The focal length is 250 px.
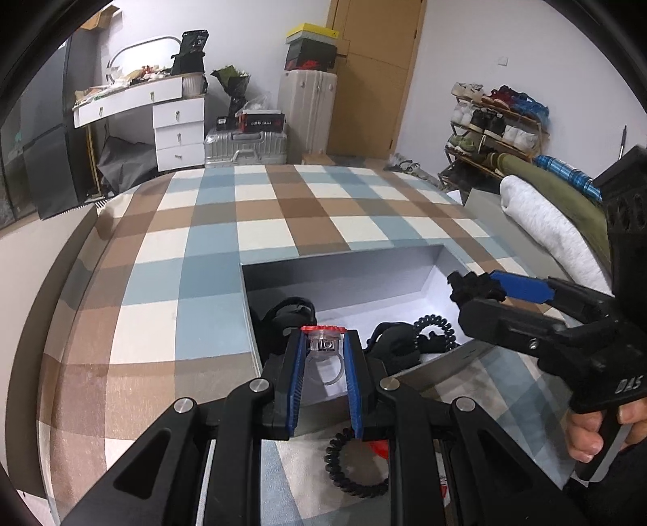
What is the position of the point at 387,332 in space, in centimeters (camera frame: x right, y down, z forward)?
(4.1, 3.6, 15.3)

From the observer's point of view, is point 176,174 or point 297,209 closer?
point 297,209

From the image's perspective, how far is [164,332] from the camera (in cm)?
17.1

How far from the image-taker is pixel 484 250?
0.360m

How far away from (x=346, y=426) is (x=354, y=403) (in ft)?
0.282

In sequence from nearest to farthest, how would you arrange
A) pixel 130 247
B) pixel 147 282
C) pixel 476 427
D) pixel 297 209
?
1. pixel 476 427
2. pixel 147 282
3. pixel 130 247
4. pixel 297 209

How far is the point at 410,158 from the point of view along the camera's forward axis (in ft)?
6.676

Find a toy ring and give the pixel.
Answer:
[324,344]

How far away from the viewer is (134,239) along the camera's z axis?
25.0 centimetres

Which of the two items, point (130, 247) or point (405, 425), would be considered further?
point (130, 247)

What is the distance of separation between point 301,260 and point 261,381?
0.101m

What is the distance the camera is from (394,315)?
0.221m

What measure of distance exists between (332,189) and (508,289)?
344 millimetres

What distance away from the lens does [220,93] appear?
135.9 centimetres

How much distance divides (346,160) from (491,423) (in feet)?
7.496

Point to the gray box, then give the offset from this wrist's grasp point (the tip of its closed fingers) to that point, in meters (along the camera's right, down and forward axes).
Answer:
(344, 267), offset (0.016, -0.041, 0.052)

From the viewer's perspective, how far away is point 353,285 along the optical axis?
0.652ft

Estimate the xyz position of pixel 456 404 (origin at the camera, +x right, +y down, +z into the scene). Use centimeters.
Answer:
(4.3, 4.1, 6.4)

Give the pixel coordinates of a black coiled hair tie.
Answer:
(435, 321)

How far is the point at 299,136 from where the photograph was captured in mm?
1421
